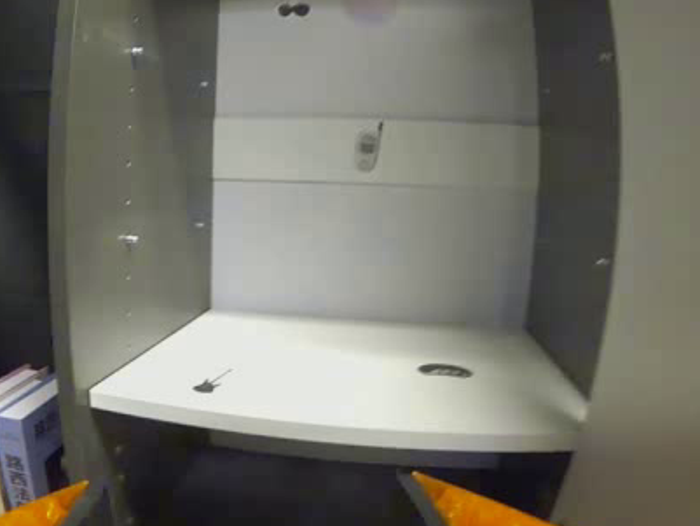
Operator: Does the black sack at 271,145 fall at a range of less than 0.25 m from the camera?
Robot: I can't find the black sack in this picture.
